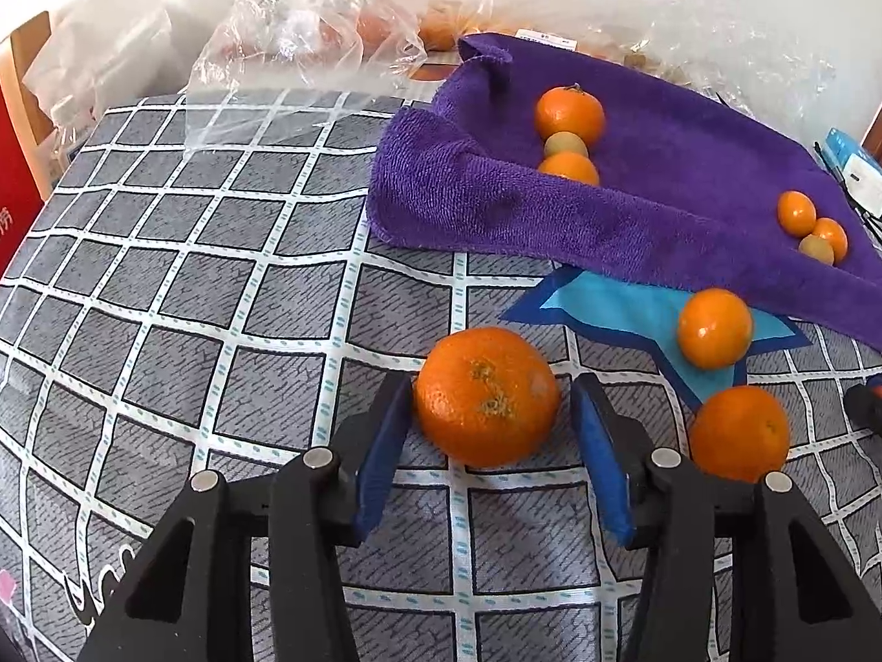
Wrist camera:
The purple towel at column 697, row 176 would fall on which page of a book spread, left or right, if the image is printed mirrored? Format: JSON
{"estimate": "left"}
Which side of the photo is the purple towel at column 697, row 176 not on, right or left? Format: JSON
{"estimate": "left"}
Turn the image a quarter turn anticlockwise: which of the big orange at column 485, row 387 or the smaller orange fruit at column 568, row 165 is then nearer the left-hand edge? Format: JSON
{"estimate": "the smaller orange fruit"}
